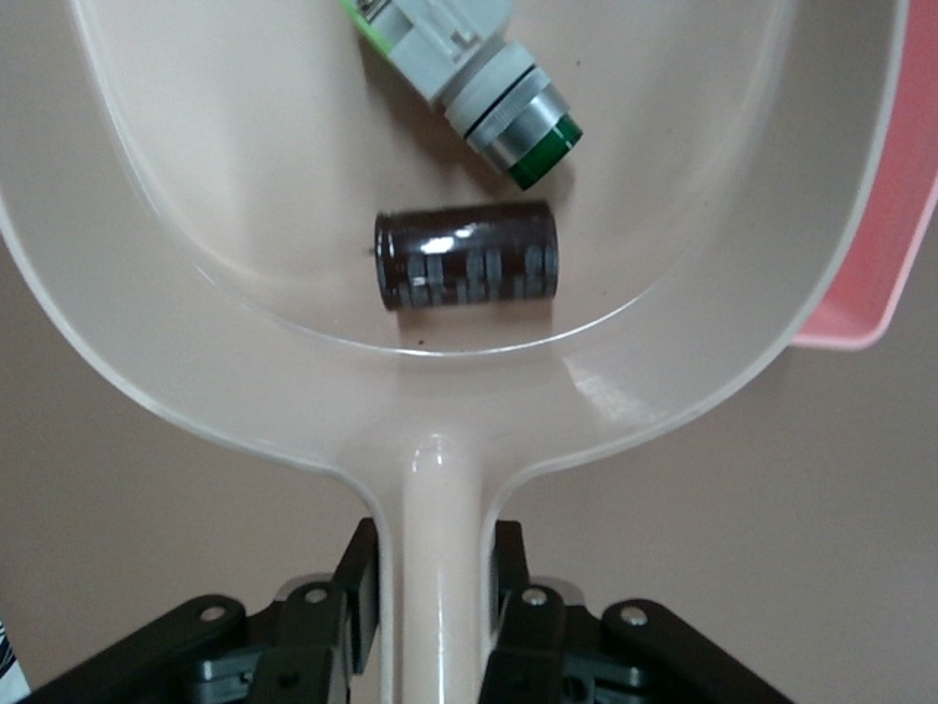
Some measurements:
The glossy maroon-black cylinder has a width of 1.2 in.
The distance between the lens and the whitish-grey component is 6.2 in.
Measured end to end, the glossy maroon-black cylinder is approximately 2.1 in.
